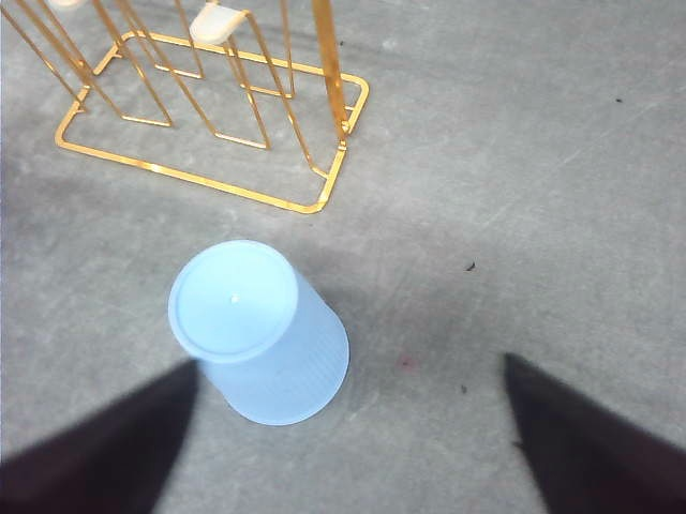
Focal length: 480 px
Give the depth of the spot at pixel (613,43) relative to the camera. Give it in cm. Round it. From where the picture was taken, the spot at pixel (613,43) is about 39 centimetres away.
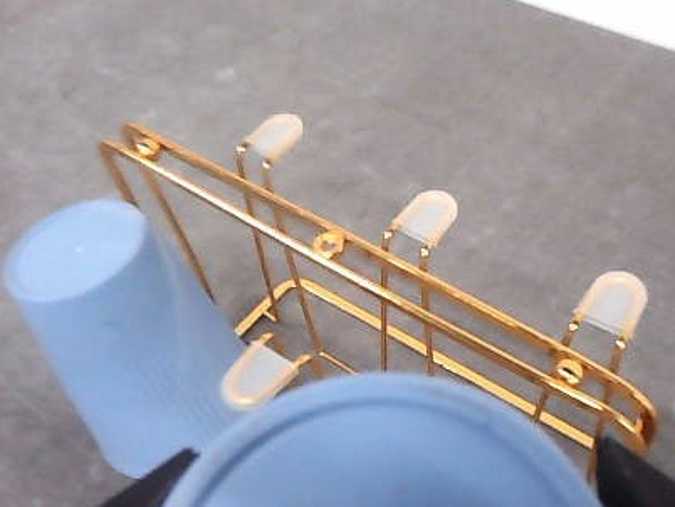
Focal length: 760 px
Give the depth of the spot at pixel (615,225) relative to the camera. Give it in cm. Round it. From where the picture was taken, the spot at pixel (615,225) is about 46 centimetres away.
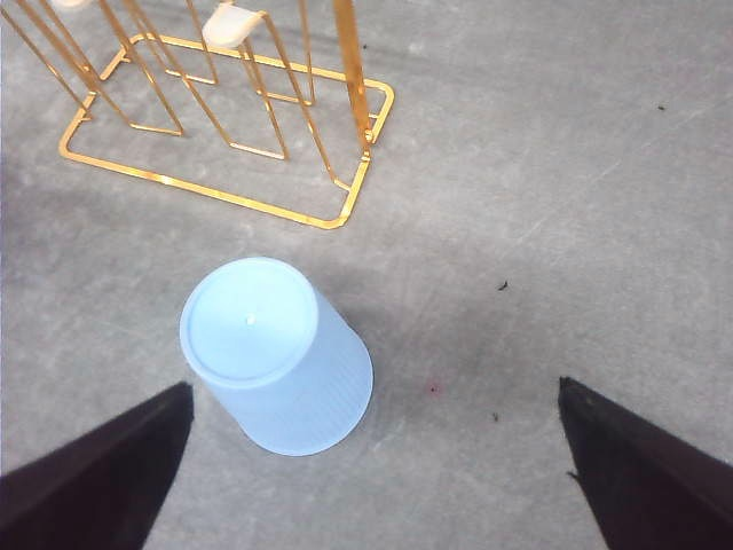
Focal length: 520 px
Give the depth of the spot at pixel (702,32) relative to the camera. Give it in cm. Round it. From where the picture was taken, the spot at pixel (702,32) is about 40 centimetres away.
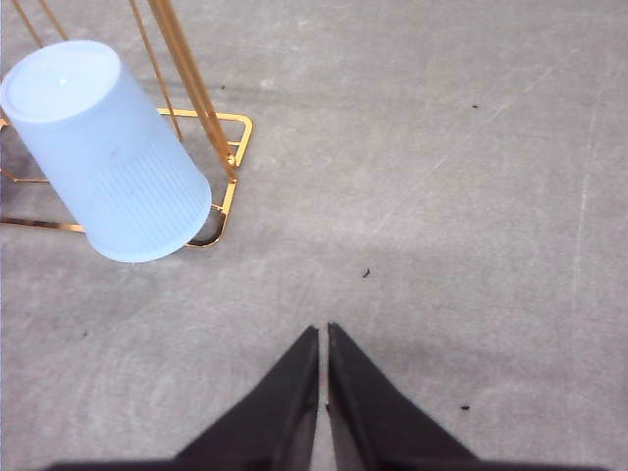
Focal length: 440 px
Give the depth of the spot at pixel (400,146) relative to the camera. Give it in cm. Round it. From where the picture was taken, the spot at pixel (400,146) is about 36 centimetres away.
